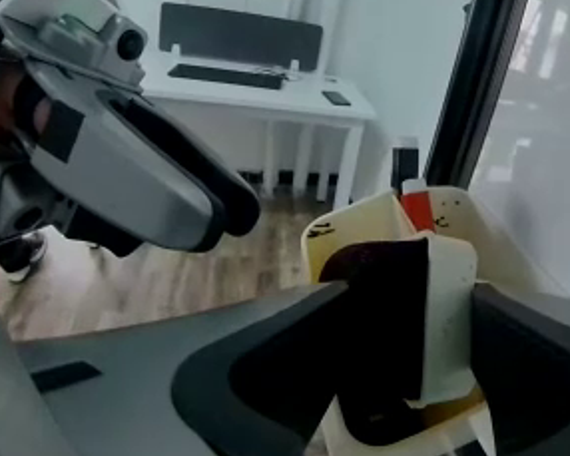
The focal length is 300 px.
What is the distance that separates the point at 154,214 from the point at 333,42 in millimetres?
1575

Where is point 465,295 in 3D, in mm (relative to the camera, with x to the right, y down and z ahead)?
(55, 25, 88)

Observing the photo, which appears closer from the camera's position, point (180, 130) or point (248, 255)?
point (180, 130)

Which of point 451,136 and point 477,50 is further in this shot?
point 451,136

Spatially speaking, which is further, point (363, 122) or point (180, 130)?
point (363, 122)

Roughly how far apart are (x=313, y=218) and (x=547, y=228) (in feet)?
5.436

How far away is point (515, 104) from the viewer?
112mm

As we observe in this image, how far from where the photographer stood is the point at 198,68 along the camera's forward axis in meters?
1.193

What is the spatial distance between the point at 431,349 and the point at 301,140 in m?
1.674

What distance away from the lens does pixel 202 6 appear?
1.253m

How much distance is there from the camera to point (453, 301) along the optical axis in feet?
0.292

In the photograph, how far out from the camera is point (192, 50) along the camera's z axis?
136.4 cm

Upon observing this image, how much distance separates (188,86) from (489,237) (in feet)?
3.792

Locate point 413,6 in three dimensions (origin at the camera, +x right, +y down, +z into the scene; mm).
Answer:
(406, -793, 821)

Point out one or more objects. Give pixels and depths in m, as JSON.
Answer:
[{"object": "eraser", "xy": [381, 337], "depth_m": 0.105}, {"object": "box", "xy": [353, 220], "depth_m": 0.169}]

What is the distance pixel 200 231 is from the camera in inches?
4.76

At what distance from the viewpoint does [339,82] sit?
131.9cm

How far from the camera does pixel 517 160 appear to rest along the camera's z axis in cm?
11.7
